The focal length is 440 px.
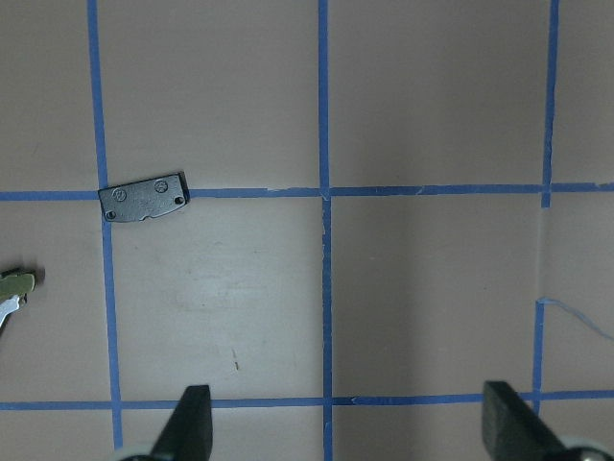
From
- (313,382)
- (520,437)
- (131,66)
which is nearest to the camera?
(520,437)

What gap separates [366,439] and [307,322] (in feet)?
0.512

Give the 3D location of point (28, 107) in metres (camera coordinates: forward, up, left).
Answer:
(0.469, 0.133, 0.298)

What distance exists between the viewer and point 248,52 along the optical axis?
1.529ft

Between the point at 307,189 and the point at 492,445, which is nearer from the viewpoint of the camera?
the point at 492,445

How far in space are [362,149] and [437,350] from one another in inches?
9.51

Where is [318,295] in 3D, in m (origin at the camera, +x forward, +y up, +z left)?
(0.496, -0.070, -0.011)

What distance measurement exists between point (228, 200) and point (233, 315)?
0.422 ft

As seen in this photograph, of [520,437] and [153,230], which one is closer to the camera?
[520,437]

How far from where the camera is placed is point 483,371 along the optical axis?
509mm

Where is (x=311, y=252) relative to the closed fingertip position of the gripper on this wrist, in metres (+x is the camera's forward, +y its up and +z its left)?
(0.330, 0.036, 0.011)

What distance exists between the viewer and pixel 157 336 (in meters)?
0.499

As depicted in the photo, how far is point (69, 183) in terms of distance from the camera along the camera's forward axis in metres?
0.479

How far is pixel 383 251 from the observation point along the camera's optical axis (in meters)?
0.492

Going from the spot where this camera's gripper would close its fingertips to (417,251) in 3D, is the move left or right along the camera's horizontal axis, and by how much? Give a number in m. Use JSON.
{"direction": "right", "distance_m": 0.107}

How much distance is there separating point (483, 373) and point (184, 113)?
0.439 metres

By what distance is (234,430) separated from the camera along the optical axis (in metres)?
0.513

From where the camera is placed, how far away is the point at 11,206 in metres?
0.481

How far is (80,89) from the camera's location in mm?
468

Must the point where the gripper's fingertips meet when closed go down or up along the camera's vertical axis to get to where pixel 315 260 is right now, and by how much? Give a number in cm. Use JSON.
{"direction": "up", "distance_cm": 2.6}

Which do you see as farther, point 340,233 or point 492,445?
point 340,233

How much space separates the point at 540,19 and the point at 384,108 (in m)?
0.188

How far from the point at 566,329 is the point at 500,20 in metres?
0.348

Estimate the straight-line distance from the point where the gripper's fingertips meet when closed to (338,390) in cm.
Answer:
37.0

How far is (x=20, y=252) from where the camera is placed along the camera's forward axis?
487mm

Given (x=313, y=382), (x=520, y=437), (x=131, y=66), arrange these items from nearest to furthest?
(x=520, y=437)
(x=131, y=66)
(x=313, y=382)

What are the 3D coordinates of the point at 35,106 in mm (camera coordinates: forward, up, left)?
(469, 133, 290)
